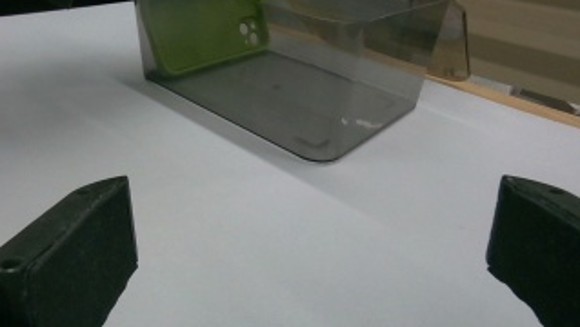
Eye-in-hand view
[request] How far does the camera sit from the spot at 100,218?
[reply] 0.075 m
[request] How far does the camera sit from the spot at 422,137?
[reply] 0.330 m
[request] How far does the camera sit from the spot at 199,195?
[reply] 0.240 m
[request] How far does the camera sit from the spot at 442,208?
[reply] 0.251 m
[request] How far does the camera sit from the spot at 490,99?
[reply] 0.417 m
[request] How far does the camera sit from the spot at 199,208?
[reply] 0.229 m
